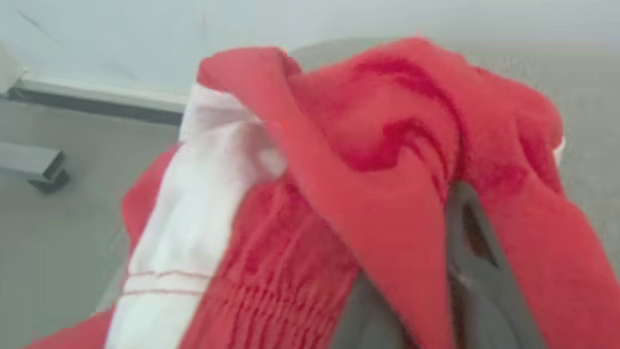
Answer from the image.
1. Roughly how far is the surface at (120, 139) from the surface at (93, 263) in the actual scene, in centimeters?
The direct distance between the surface at (120, 139) and the surface at (93, 263) works out to 22.3 centimeters.
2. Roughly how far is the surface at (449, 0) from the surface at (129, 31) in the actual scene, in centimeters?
The direct distance between the surface at (449, 0) and the surface at (129, 31) works out to 40.5 centimeters.
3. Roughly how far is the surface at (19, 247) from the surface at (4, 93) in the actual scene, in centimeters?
The direct distance between the surface at (19, 247) and the surface at (4, 93) works out to 32.2 centimeters.
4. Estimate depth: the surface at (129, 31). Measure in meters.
The camera sees the surface at (129, 31) at a depth of 0.644 meters.
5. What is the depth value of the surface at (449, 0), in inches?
From the lens, the surface at (449, 0) is about 16.6 inches away.
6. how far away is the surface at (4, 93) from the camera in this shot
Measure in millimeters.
The distance from the camera to the surface at (4, 93) is 906 millimeters.
